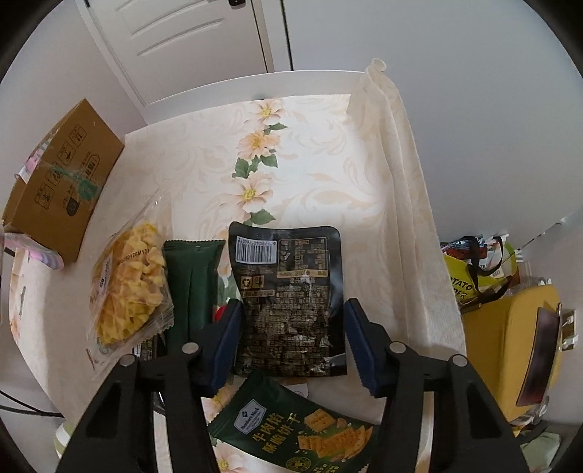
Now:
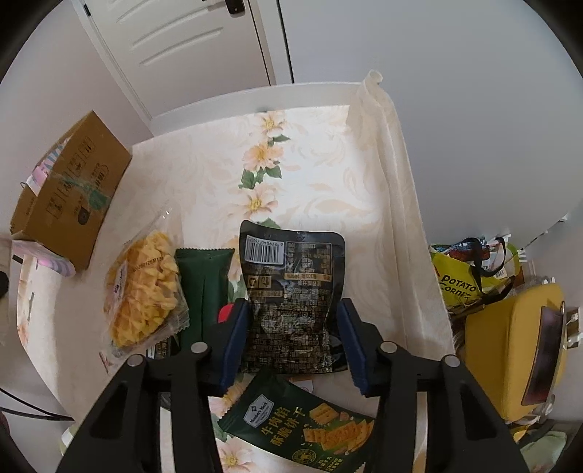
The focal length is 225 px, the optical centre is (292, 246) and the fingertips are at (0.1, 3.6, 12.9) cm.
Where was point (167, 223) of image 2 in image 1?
[156, 213]
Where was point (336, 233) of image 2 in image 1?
[333, 227]
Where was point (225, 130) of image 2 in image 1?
[220, 117]
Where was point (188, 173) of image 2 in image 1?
[180, 161]
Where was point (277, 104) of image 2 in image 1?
[274, 92]
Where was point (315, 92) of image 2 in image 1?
[315, 80]
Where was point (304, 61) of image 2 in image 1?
[304, 49]
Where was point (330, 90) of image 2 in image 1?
[331, 78]
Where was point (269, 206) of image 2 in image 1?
[263, 196]
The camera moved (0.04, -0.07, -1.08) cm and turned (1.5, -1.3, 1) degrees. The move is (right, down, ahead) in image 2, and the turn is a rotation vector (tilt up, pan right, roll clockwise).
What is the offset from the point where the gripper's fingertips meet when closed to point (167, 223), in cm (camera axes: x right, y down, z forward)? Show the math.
In image 1: (156, 213)
Lens distortion: too large to triangulate
Depth ≈ 17.0 cm
Right of the camera ≈ -10.7 cm
Down from the camera ≈ -2.0 cm
From the fingertips = (right, down, depth) − fingertips = (-10.7, -2.0, 17.0) − (0.1, 3.6, 12.9) = (-10.8, -5.6, 4.1) cm
Between the fingers? no
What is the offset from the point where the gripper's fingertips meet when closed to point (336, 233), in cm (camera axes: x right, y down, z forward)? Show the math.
In image 1: (333, 227)
Lens distortion: small
Without the rotation = (333, 227) rotated by (-1.5, 1.3, -1) degrees = (338, 232)
Disparity in x = 338 − 336 = 2 px, too small to triangulate
Depth ≈ 13.5 cm
Right of the camera = (x − centre x) × depth / focal length = (336 − 292) × 13.5 / 225 = 2.6 cm
Down from the camera = (y − centre y) × depth / focal length = (233 − 246) × 13.5 / 225 = -0.8 cm
From the fingertips = (right, down, depth) − fingertips = (2.6, -0.8, 13.5) − (0.1, 3.6, 12.9) = (2.5, -4.4, 0.6) cm
Between the fingers? no
